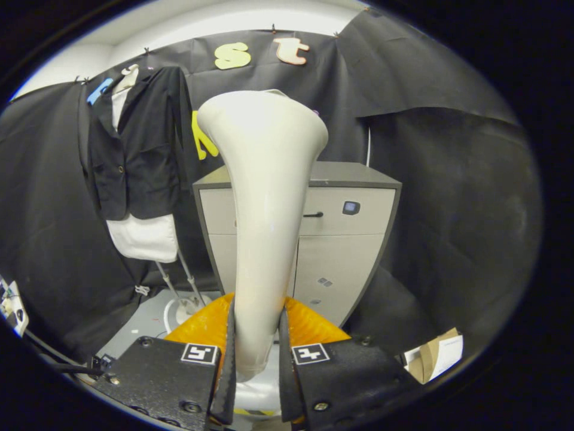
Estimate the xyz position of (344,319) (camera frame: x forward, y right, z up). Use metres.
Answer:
(0.529, 0.204, -0.392)

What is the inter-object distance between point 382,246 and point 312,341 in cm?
36.2

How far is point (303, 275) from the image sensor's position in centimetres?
41.8

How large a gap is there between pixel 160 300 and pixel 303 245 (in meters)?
0.970

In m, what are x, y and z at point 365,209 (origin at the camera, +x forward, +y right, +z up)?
(0.340, 0.147, 0.012)

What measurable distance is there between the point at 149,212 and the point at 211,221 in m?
0.158

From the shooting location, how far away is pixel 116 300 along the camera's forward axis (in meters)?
0.617

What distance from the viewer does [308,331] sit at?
86 mm

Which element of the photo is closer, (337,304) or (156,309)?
(337,304)

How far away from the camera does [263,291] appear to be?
9.9 centimetres

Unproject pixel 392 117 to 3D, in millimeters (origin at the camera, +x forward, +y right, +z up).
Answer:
(579, 441, 443)

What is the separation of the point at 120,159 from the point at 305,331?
0.496 m

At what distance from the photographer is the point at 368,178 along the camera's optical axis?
0.343 metres

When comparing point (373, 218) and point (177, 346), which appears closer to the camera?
point (177, 346)

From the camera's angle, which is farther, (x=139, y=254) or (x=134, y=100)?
(x=139, y=254)

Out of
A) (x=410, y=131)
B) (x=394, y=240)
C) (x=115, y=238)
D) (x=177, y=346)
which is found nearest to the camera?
(x=177, y=346)

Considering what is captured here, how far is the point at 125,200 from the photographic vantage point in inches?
13.28

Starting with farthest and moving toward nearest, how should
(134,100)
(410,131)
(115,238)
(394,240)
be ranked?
(394,240) > (410,131) > (115,238) > (134,100)

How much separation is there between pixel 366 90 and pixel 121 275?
1.671 meters

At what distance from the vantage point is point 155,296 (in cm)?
82.5

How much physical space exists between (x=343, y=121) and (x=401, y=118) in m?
0.281

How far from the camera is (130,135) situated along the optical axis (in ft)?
0.918

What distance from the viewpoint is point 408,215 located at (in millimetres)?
595
